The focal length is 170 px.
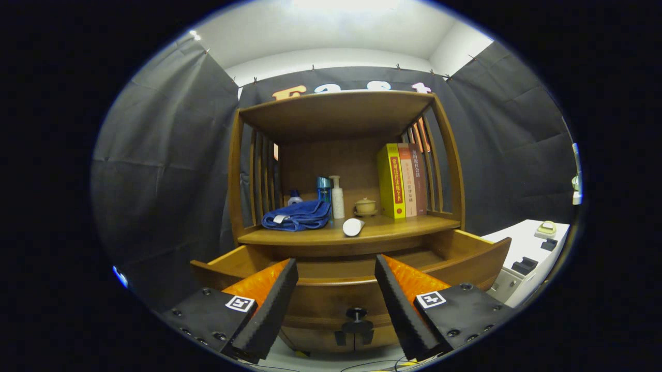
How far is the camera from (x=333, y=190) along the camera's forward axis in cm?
65.0

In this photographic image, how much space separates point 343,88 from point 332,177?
48.27 inches

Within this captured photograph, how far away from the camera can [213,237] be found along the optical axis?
77.5 cm

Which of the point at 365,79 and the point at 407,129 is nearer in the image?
the point at 407,129

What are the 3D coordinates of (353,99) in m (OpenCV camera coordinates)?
(0.051, -0.298, 0.403)

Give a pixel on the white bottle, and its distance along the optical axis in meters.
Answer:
(353,226), 0.370 meters

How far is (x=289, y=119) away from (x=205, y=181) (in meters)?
0.704

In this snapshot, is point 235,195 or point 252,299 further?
point 235,195

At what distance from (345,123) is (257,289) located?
0.613 metres

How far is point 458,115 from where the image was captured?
1106 millimetres

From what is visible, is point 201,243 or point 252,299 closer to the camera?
point 252,299

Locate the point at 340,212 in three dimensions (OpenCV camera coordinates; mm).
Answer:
(21, 85, 646)

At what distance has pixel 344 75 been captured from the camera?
4.262 ft

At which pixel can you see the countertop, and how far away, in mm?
[414, 225], 394 mm

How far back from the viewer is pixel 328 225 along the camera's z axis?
1.681 ft

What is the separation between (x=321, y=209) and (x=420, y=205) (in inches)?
12.46

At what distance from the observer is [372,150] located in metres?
0.712

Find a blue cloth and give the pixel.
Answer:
[297, 215]

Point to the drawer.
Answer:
(352, 269)

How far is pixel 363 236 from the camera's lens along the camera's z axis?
0.357 m

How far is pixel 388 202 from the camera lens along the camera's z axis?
0.571 m
